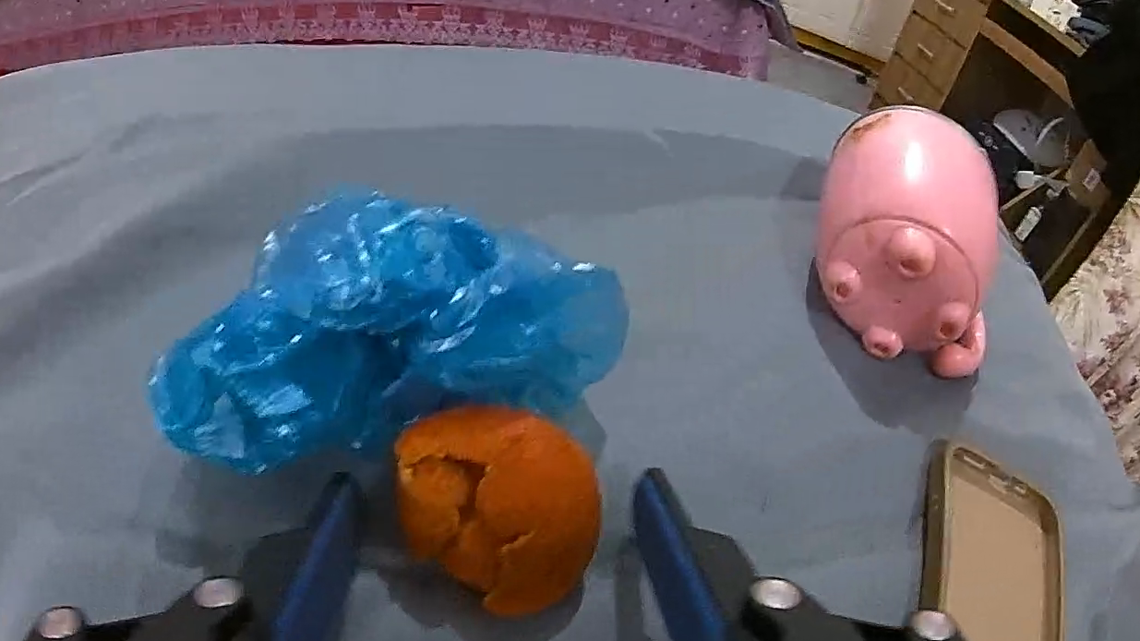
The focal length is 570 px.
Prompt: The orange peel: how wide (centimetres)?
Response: The breadth of the orange peel is about 4.0 cm.

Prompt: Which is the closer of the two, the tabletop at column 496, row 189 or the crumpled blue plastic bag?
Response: In the comparison between the tabletop and the crumpled blue plastic bag, the closer to the camera is the crumpled blue plastic bag.

